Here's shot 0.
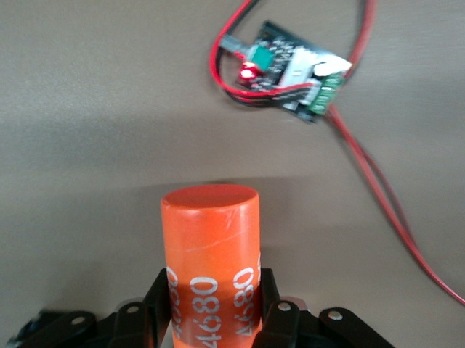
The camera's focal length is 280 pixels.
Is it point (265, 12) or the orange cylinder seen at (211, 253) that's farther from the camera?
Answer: Point (265, 12)
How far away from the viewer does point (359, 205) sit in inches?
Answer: 6.7 in
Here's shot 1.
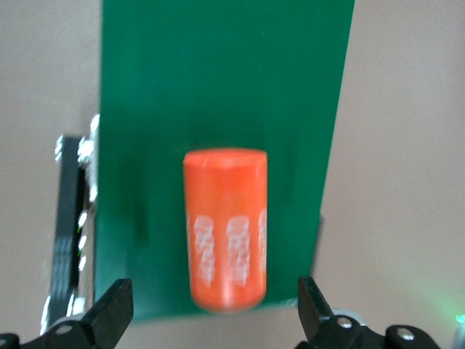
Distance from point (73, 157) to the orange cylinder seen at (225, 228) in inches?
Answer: 4.4 in
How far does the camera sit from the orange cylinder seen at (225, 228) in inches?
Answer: 5.7 in
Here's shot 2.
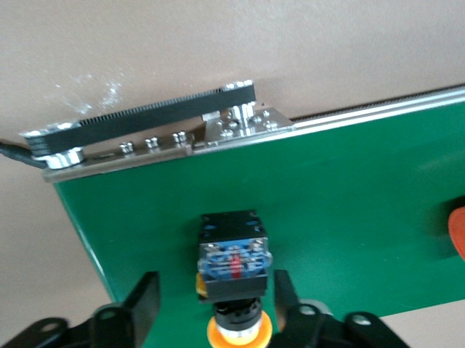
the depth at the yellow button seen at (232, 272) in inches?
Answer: 5.4 in
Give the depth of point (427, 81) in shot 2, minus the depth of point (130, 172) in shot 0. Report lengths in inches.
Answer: 1.7 in
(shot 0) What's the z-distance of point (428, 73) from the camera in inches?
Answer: 5.9 in
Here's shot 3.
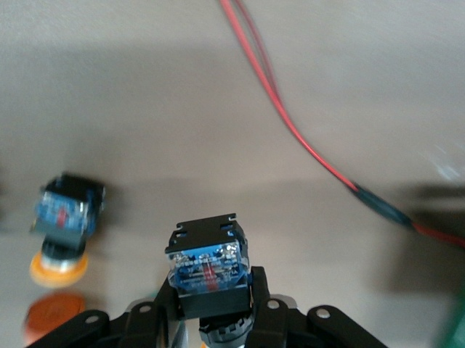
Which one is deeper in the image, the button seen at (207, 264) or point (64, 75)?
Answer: Point (64, 75)
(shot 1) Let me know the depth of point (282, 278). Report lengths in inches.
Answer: 8.1 in
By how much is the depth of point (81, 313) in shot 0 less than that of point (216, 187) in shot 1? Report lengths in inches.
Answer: 1.2 in
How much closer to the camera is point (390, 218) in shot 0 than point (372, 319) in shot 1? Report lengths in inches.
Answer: 6.7 in
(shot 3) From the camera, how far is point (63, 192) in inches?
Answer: 7.6 in
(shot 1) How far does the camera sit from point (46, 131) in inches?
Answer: 8.1 in
